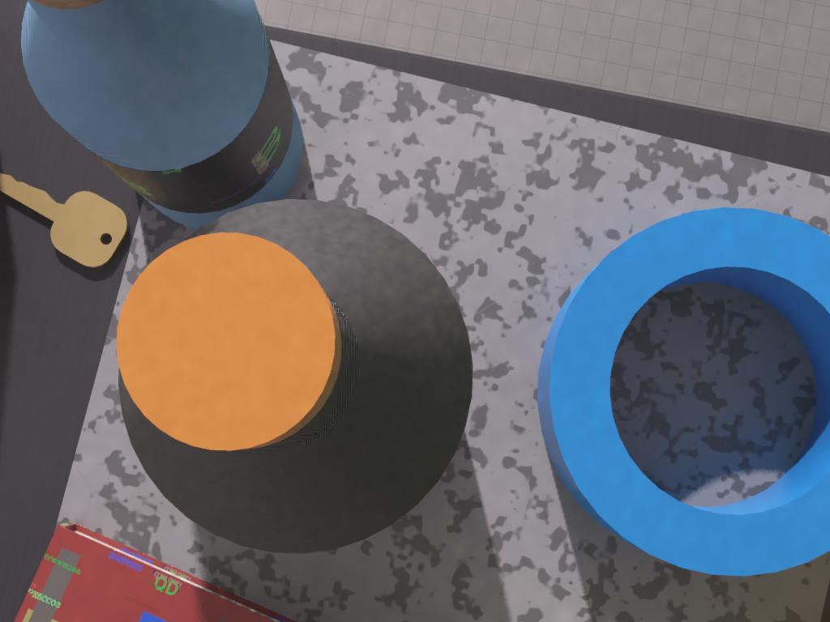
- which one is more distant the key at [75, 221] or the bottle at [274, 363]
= key
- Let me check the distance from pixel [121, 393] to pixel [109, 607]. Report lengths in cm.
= 18.5
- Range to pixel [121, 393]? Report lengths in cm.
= 31.6
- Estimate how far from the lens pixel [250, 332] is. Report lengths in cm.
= 20.4
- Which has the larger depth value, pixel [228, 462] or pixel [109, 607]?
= pixel [109, 607]
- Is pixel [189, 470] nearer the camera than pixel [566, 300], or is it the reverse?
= pixel [189, 470]
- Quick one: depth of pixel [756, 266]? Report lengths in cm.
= 45.9
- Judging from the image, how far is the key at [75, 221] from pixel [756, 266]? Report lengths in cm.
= 22.6
